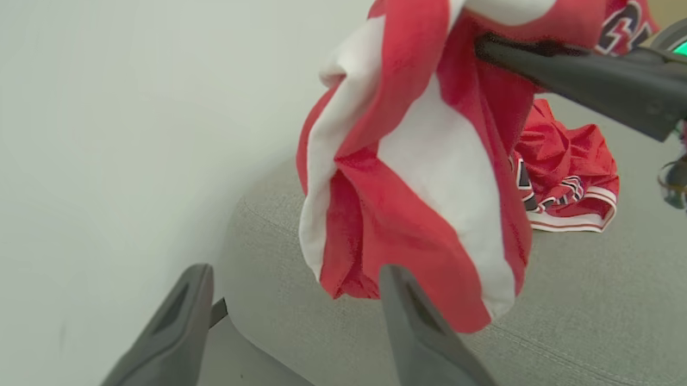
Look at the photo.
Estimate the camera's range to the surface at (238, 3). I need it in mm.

562 mm

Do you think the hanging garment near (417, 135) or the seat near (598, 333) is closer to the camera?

the hanging garment

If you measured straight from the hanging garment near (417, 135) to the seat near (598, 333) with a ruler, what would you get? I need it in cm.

30.9 cm

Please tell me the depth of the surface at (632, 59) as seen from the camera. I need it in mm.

166 mm

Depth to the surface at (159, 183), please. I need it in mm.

553 mm

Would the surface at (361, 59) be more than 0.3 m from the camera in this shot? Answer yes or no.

no

